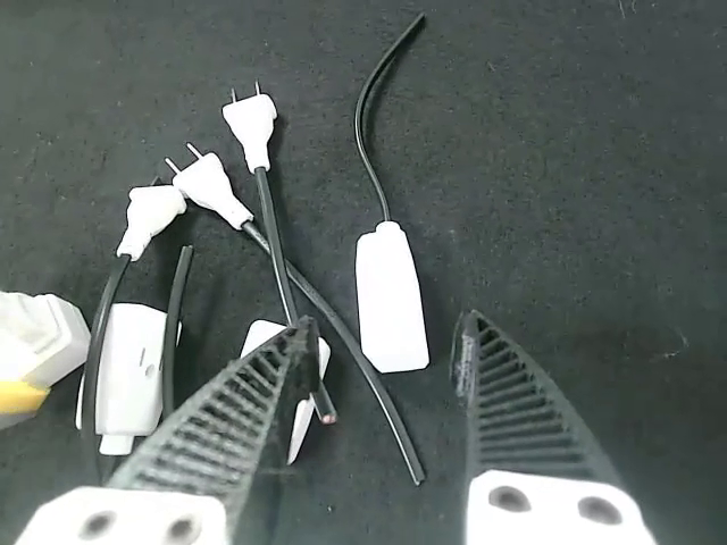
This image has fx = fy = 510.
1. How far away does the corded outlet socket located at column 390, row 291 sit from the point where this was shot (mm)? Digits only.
184
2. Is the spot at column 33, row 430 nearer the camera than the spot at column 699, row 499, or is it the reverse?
spot at column 699, row 499
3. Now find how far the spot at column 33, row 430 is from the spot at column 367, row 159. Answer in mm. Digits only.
183
